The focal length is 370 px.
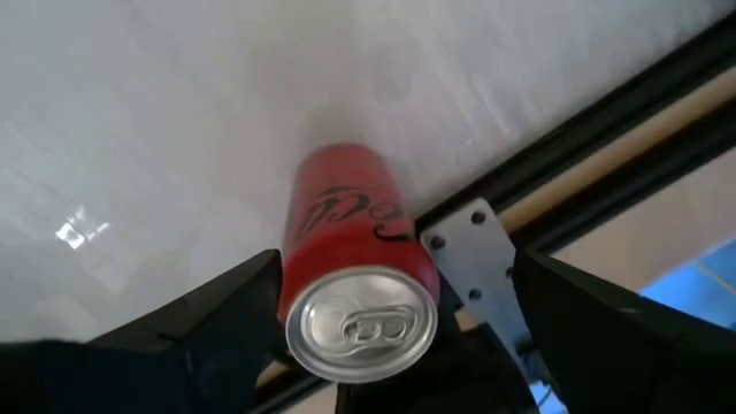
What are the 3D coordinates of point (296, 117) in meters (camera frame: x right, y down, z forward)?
(-0.042, -0.051, 0.219)

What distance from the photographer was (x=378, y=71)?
212mm

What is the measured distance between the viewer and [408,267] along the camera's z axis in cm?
11.7

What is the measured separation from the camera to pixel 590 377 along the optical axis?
78 millimetres

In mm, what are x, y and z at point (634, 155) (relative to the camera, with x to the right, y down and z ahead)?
(181, -33, 249)

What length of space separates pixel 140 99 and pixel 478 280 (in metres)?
0.239

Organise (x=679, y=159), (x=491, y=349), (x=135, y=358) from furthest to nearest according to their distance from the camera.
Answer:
1. (x=679, y=159)
2. (x=491, y=349)
3. (x=135, y=358)

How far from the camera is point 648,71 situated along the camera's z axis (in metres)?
0.225

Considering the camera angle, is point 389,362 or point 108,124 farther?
point 108,124

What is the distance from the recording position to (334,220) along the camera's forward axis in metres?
0.139

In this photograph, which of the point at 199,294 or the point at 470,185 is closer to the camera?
the point at 199,294

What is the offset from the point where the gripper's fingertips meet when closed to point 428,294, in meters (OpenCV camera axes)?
(0.009, 0.010, 0.007)

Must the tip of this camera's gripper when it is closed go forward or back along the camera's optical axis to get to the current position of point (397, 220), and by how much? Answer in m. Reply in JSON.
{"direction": "forward", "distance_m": 0.036}

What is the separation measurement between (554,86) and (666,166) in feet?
0.317

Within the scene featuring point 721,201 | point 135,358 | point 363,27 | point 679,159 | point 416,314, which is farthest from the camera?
point 721,201

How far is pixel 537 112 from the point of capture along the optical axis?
0.232m

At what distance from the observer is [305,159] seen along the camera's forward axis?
0.229m

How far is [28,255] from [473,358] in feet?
0.917

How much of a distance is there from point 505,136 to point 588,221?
8.7 centimetres

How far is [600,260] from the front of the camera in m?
0.290

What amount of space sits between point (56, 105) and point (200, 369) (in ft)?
0.710

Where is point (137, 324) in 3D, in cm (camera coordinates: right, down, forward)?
(-3.9, 2.1, 6.3)

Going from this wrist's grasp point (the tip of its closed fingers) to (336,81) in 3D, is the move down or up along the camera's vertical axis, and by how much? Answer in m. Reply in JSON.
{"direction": "up", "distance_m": 0.089}

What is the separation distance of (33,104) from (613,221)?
37.8 centimetres

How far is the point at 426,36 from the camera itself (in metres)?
0.207

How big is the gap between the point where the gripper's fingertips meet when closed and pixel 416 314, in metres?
0.018

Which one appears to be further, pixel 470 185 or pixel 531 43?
pixel 470 185
